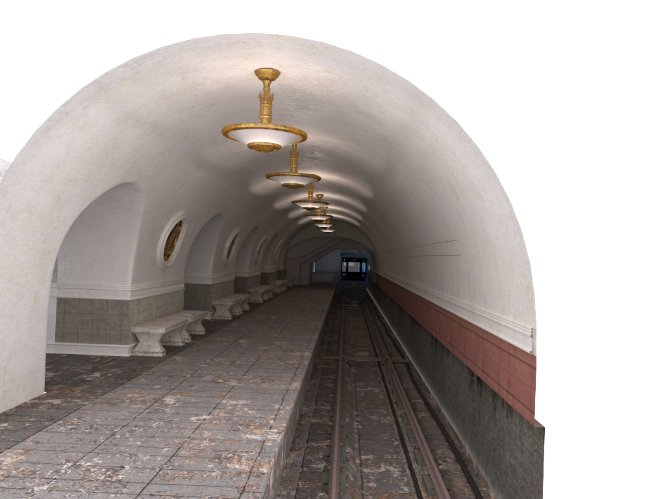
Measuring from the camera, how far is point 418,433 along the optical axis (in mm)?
8925

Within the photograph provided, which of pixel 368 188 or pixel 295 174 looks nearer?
pixel 295 174

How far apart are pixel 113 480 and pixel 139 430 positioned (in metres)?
1.32

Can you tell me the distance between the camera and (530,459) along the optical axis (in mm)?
5887

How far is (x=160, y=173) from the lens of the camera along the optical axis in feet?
30.2

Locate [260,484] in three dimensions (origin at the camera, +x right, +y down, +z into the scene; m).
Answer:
(-0.58, 1.89, 4.64)

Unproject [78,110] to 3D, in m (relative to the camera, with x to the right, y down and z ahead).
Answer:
(-2.63, -1.44, 5.98)

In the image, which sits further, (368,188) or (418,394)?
(368,188)

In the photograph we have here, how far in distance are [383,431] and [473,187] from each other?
5192mm

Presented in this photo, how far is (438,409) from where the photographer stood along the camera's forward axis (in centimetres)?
1115

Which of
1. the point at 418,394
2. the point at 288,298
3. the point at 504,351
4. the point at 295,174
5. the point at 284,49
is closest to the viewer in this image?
the point at 284,49

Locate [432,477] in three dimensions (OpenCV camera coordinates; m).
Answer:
(1.28, 2.91, 7.37)

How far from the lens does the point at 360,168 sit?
12.3 metres

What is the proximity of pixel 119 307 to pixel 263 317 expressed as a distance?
284 inches

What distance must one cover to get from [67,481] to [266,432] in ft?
6.61

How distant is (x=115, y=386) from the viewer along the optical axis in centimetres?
774

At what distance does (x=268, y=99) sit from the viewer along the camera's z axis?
22.2ft

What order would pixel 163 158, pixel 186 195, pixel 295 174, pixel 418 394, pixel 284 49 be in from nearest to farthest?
pixel 284 49, pixel 163 158, pixel 295 174, pixel 186 195, pixel 418 394

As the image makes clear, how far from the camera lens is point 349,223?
32983 mm

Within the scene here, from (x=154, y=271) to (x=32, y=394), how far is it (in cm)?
444

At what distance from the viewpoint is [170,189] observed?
1015 cm

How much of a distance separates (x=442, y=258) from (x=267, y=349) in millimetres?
3789

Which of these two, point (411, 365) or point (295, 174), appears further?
point (411, 365)
